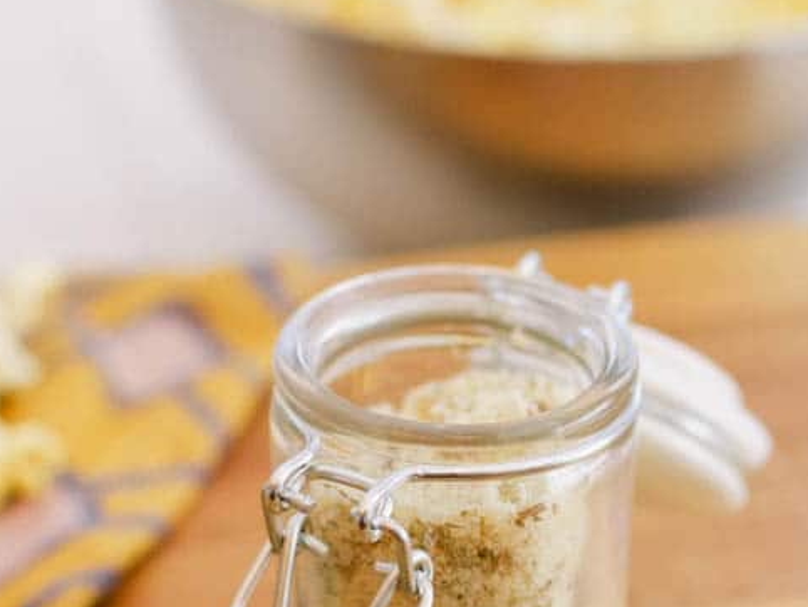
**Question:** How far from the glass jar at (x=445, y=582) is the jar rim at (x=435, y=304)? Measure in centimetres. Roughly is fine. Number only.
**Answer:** 5

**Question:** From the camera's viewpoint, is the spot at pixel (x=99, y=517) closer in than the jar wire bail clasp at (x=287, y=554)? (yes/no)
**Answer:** No

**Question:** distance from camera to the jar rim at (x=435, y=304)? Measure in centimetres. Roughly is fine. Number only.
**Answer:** 37

